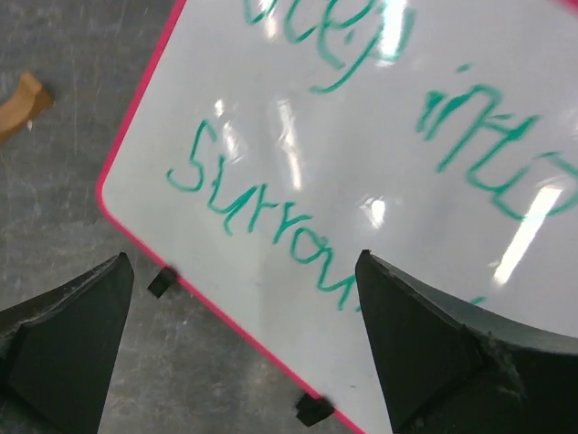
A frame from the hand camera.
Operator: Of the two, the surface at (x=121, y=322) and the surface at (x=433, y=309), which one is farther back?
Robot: surface at (x=121, y=322)
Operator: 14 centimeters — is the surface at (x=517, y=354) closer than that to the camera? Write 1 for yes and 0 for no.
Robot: 1
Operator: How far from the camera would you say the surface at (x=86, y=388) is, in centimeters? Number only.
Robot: 10.1
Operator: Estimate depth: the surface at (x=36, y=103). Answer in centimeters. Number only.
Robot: 34.0
